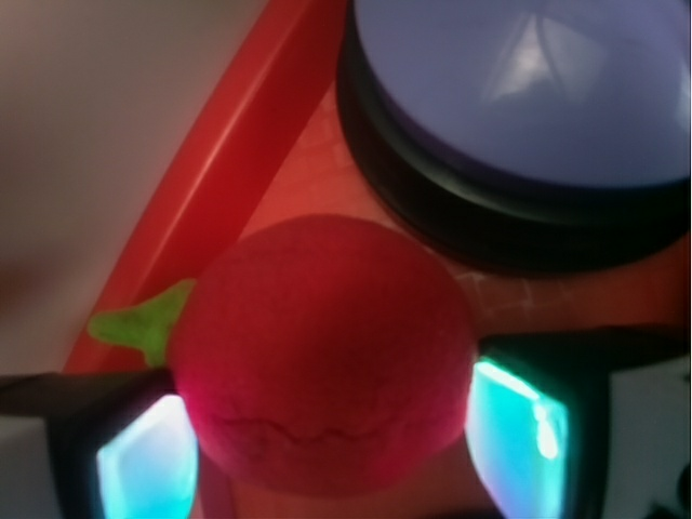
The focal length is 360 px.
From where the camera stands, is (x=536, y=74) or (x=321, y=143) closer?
(x=536, y=74)

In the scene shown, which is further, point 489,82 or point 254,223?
point 254,223

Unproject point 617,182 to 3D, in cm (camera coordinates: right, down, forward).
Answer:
(4.1, -1.2, 4.8)

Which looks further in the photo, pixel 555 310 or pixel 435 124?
pixel 555 310

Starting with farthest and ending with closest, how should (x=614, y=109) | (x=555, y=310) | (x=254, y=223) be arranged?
(x=254, y=223)
(x=555, y=310)
(x=614, y=109)

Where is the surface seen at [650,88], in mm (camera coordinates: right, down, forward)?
(47, -26, 46)

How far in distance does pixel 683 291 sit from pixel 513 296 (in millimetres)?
37

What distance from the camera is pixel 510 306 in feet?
0.259

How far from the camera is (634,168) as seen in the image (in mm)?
47

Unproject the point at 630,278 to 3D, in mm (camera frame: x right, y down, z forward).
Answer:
(66, 3, 73)

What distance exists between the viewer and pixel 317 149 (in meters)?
0.096

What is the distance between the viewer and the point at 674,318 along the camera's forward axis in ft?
0.229

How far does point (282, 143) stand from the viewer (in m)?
0.096

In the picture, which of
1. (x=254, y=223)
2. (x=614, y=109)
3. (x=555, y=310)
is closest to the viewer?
(x=614, y=109)

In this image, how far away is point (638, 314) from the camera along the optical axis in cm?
7.2

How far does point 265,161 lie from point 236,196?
0.012m

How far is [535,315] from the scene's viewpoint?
77 millimetres

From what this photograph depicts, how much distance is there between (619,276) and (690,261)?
1.7 centimetres

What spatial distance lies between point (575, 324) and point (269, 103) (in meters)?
0.089

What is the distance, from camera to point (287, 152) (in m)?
0.098

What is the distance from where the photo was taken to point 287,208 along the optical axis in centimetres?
9.6

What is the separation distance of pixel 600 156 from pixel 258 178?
76 millimetres
